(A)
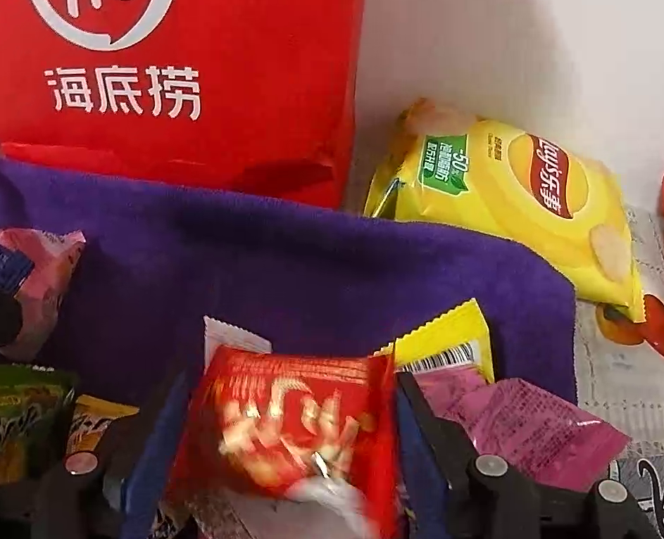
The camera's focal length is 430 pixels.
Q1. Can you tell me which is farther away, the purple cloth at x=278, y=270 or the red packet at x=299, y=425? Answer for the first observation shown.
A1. The purple cloth

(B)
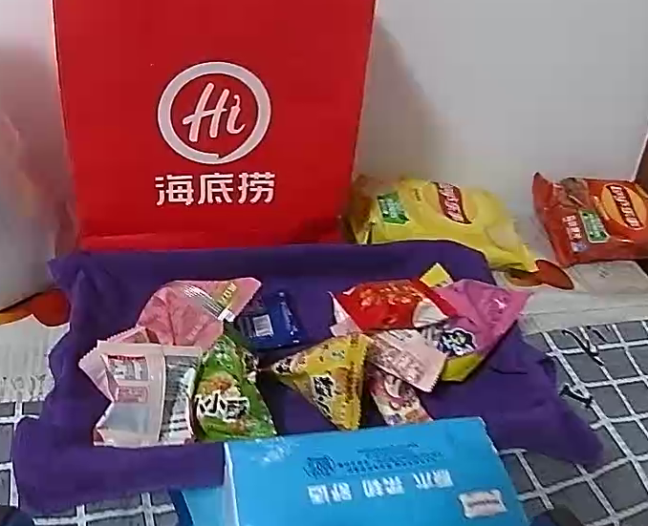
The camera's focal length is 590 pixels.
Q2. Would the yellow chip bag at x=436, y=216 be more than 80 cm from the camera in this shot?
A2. Nope

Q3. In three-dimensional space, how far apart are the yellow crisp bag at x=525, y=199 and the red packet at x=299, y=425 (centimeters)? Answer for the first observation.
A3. ~19.0 cm

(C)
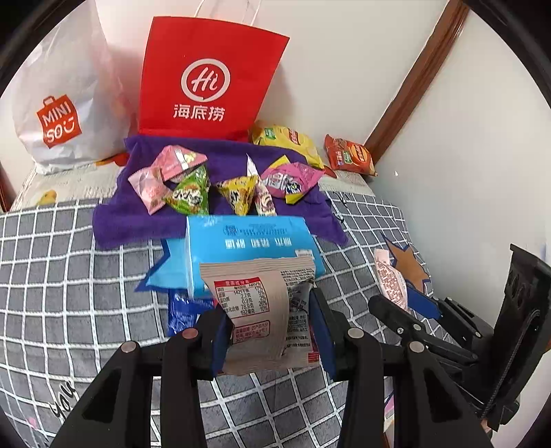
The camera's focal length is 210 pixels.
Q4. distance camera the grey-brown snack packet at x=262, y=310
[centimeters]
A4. ~10.1 cm

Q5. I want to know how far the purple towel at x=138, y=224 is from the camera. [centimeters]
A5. ~21.7 cm

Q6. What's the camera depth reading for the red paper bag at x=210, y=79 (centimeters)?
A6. ~27.4 cm

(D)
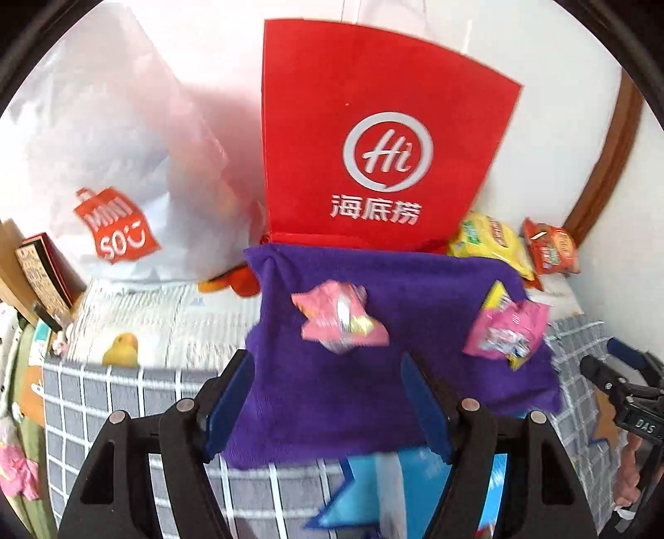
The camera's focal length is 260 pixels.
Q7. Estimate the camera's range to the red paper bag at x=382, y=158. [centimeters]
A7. ~21.0 cm

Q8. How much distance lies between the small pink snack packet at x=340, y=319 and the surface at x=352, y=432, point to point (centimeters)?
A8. ~9.8 cm

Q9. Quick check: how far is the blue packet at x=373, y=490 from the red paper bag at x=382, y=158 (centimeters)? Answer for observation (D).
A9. ~29.8 cm

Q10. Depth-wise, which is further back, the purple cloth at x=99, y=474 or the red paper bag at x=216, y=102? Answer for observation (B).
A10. The red paper bag

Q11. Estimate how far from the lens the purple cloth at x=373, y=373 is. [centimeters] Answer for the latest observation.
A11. ~23.5 cm

